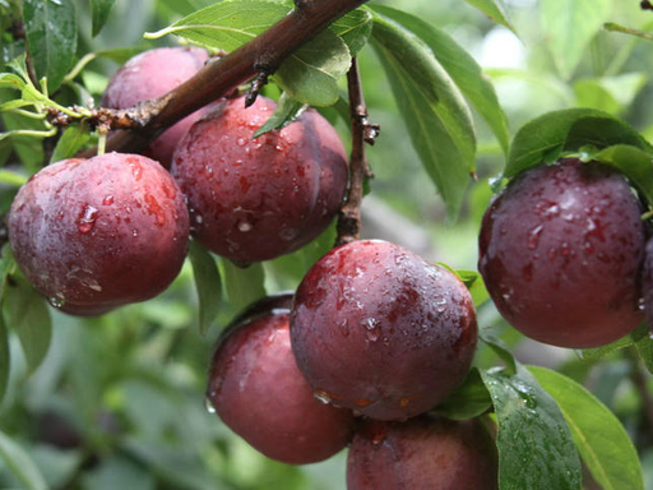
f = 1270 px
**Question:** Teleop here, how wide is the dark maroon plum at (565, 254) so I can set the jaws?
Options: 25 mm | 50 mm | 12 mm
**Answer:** 50 mm

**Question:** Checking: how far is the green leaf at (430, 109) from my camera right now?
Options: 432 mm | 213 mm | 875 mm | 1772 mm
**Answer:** 432 mm

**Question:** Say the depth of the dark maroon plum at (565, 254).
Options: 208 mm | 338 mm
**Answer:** 338 mm

